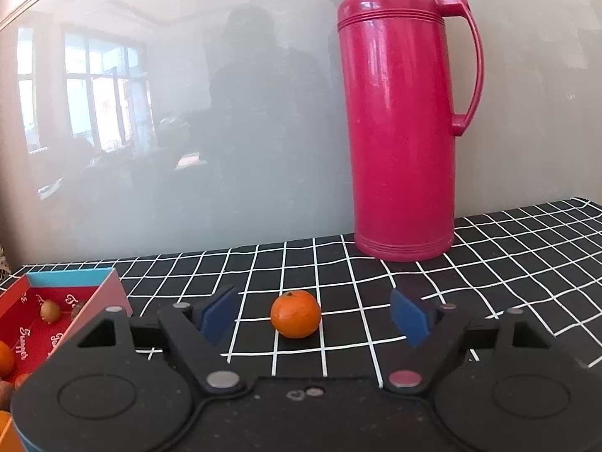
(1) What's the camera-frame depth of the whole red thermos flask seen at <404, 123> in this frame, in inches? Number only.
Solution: 12
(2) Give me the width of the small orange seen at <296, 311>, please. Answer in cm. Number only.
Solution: 4
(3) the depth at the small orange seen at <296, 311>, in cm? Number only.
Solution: 24
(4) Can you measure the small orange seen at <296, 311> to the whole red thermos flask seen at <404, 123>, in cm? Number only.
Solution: 21
